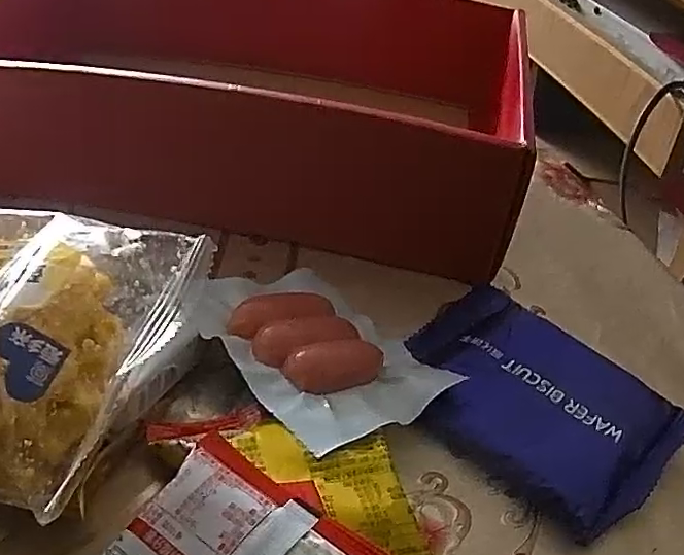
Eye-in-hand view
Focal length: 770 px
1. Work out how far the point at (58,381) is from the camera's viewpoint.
~17.1 centimeters
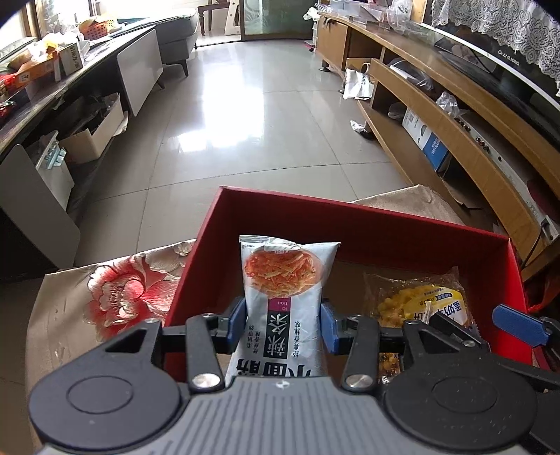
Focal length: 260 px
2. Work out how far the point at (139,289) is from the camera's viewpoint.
~22.0 centimeters
